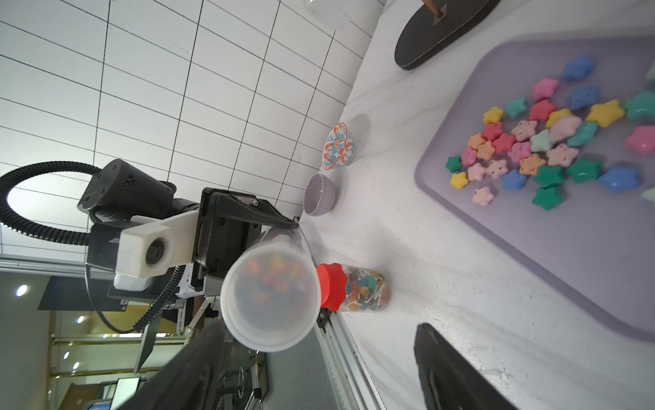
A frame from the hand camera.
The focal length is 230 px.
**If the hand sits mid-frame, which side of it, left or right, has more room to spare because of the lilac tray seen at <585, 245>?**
Left

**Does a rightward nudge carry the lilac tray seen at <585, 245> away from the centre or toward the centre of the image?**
Away from the centre

